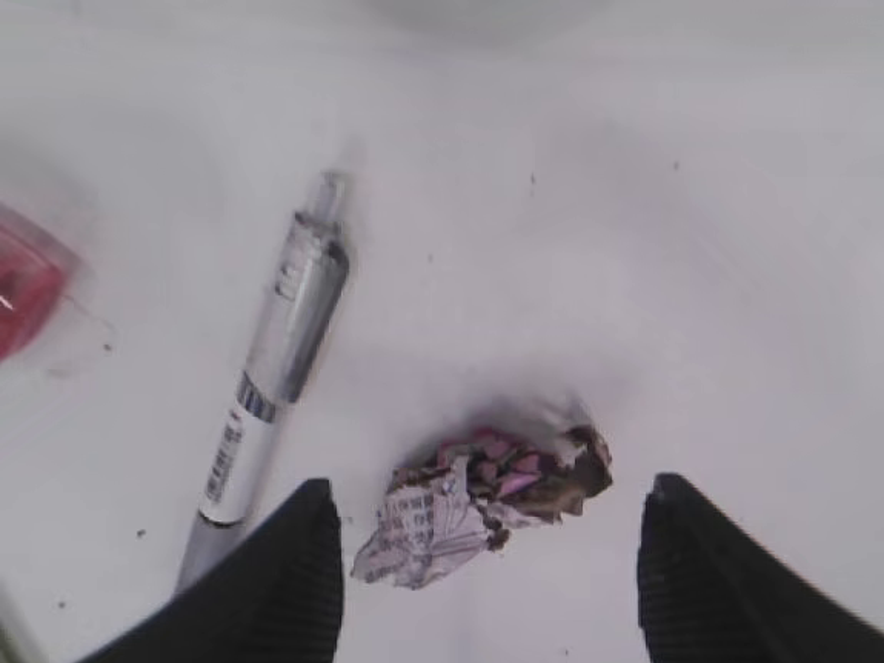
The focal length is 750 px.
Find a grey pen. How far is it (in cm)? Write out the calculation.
Position in the image: (312, 269)
Endpoints: (242, 376), (298, 396)
Size in pixels = sqrt((298 - 242)^2 + (396 - 376)^2) = 59 px
True size: about 1.4 cm
Depth = focal length * true size / size in pixels = 750 * 1.4 / 59 = 17.8 cm
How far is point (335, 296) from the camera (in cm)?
18.1
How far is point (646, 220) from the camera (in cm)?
18.3
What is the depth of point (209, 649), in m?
0.073
